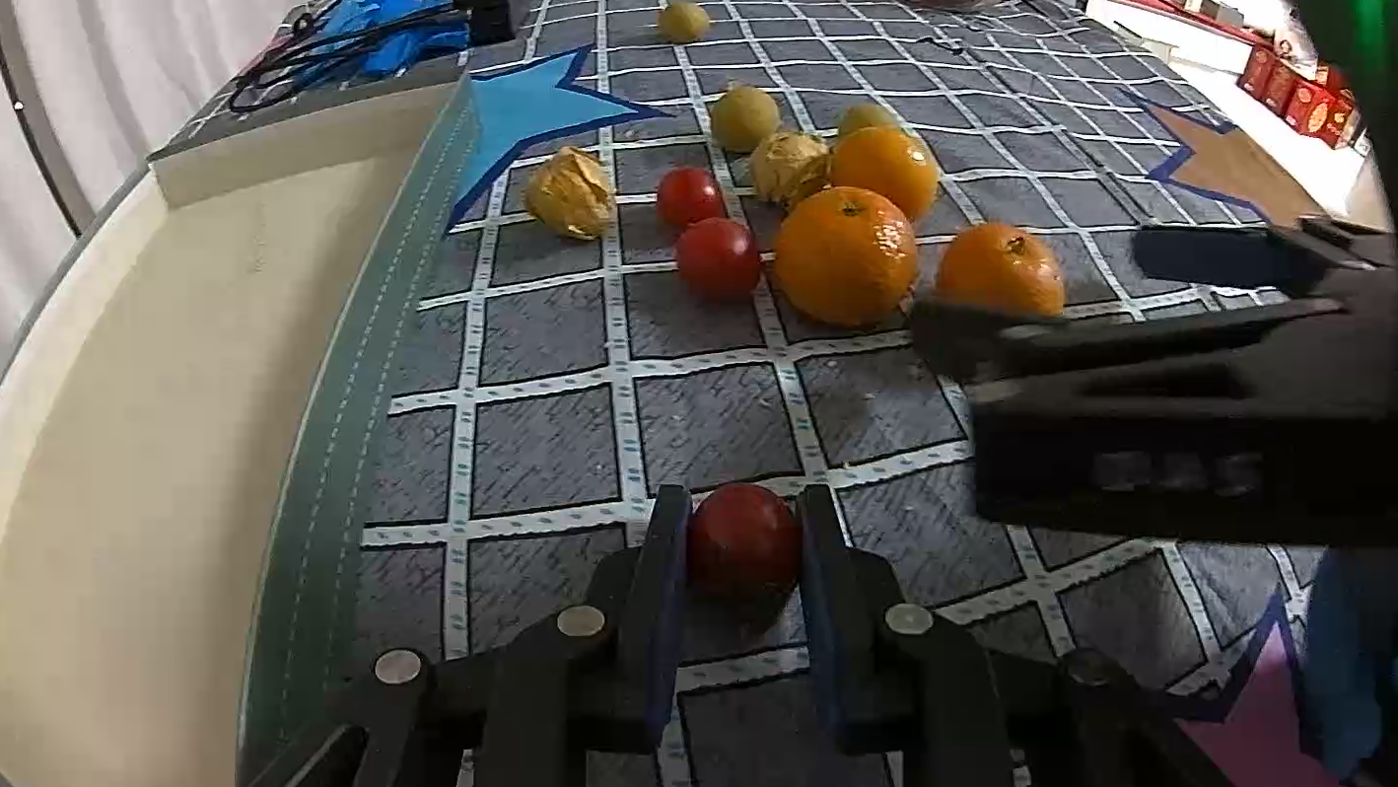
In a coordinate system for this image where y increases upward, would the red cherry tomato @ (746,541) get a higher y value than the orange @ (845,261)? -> No
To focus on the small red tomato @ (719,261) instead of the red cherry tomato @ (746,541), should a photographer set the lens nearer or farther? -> Farther
